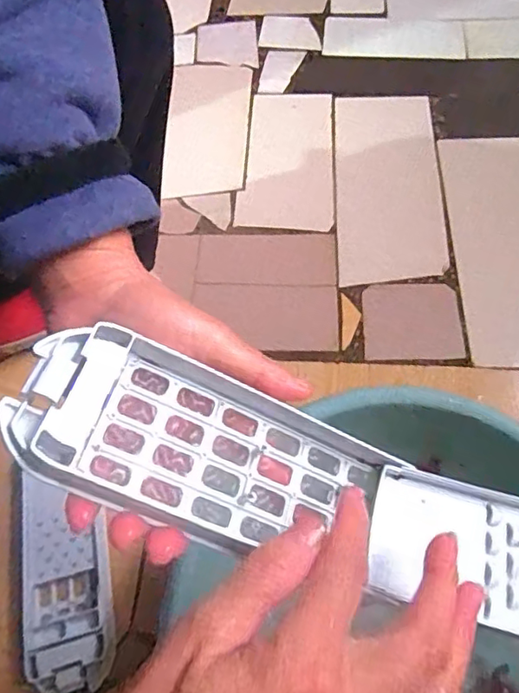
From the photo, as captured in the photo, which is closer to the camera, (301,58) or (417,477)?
(417,477)

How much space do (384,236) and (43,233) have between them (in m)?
0.47

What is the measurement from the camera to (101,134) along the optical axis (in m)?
0.28

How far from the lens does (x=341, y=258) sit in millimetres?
645

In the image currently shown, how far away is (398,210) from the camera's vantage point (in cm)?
65.9

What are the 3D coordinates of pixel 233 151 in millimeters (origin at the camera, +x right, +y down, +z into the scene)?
(-35, -274, 726)

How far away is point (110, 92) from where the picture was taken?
0.895ft

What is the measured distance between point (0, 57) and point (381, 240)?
0.49 meters

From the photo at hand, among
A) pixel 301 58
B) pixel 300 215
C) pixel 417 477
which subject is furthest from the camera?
pixel 301 58

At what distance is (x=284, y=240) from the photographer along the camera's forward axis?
662 mm

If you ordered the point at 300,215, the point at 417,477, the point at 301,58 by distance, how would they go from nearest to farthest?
the point at 417,477 < the point at 300,215 < the point at 301,58

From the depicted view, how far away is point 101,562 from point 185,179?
0.44 meters

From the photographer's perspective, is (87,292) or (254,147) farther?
(254,147)

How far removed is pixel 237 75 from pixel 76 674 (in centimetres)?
72.1

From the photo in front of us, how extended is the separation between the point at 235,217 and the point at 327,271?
0.14 m

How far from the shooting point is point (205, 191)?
27.51 inches

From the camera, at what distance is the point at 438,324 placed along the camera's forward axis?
603mm

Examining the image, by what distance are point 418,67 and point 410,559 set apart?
0.70 m

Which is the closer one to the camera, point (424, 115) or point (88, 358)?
point (88, 358)

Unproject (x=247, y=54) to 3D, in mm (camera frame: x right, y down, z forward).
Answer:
(-19, -454, 786)

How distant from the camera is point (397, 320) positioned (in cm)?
60.8

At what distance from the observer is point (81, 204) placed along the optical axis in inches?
10.21

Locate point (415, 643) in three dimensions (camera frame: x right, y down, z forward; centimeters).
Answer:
(5.5, 9.8, 21.4)
